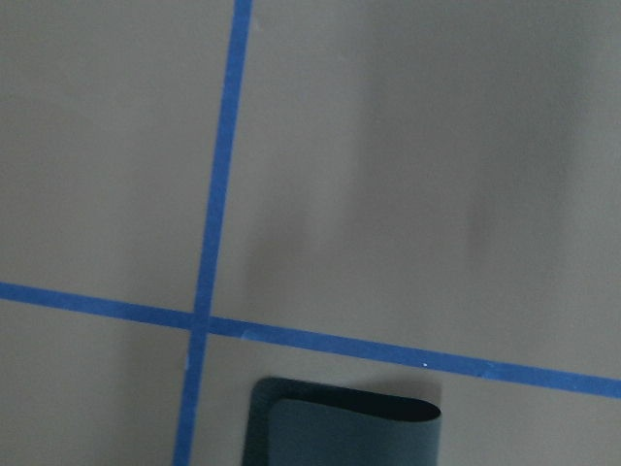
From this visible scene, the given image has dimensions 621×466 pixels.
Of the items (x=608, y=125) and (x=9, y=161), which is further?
(x=9, y=161)

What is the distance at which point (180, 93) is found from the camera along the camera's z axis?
257mm

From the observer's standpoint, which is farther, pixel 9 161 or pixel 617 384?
pixel 9 161

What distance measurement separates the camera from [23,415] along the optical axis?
270 mm

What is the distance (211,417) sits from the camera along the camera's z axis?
10.29 inches

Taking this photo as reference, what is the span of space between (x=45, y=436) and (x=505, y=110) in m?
0.33

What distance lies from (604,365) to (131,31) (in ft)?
1.07

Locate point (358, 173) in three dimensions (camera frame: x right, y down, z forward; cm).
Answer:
(2.7, -3.3, 25.2)

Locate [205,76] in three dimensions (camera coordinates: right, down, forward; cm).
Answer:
(-6.0, -8.9, 25.6)

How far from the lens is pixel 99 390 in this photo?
0.26 metres

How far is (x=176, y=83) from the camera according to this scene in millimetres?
257

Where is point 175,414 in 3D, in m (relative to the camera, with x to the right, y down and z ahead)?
(-0.079, 0.107, 0.261)

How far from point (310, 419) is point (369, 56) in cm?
20.5

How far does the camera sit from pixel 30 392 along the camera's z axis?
0.883ft

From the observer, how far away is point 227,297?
25.8 cm

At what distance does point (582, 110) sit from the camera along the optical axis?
0.24 metres

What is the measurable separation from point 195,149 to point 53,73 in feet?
0.32

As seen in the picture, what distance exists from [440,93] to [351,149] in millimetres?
57

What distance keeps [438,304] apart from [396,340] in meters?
0.03

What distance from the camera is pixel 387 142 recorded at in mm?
251
